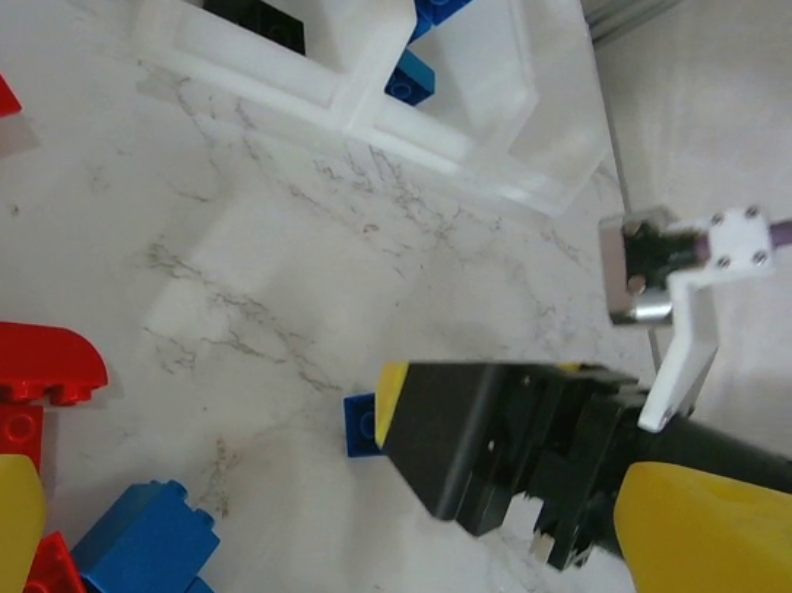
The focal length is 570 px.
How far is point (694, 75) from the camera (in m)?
0.660
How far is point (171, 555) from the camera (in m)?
0.198
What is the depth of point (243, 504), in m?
0.256
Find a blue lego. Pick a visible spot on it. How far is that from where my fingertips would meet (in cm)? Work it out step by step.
Where the fingertips would meet: at (328, 488), depth: about 9.5 cm
Blue lego: at (143, 552), depth: about 19.2 cm
Forward = object depth - fingertip depth = 19.2 - 9.5 = 9.7 cm
Right of the fingertips: about -6.1 cm
Down from the fingertips: about 5.2 cm
Straight-line distance = sqrt(forward^2 + right^2 + down^2) = sqrt(9.7^2 + (-6.1)^2 + 5.2^2) = 12.6 cm
